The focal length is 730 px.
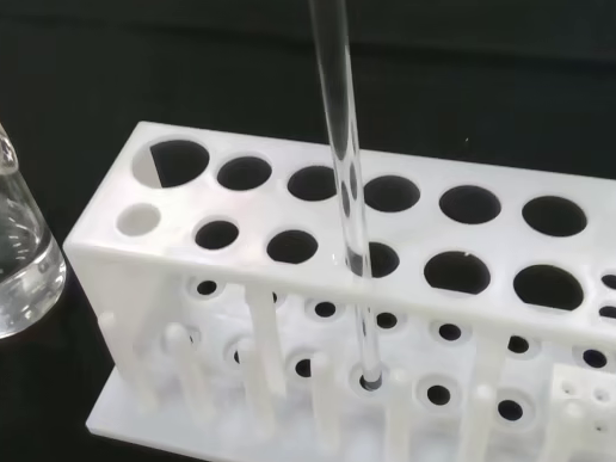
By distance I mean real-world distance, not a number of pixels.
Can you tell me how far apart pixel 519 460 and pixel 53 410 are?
0.195 metres

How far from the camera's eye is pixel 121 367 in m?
0.282

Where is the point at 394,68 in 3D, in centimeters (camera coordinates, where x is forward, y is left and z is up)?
(46.3, -5.4, 10.2)

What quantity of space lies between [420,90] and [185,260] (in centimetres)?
24.4

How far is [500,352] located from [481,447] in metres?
0.040

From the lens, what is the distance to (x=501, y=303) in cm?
23.1

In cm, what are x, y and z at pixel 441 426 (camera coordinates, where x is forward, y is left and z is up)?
(29.2, -5.3, -7.8)

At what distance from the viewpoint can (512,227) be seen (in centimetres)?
25.3

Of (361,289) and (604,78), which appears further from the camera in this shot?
(604,78)

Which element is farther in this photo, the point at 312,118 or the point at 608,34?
the point at 608,34

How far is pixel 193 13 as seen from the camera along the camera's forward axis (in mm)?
523

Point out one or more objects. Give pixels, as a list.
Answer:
- white test tube rack (382, 318)
- clear glass rod (343, 162)

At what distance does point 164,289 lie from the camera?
0.340 m

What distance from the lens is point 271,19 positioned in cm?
51.0

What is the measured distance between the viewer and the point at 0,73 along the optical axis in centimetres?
49.0

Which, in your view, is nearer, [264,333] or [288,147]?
[264,333]

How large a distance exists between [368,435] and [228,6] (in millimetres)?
347

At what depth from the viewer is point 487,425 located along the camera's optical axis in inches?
9.77
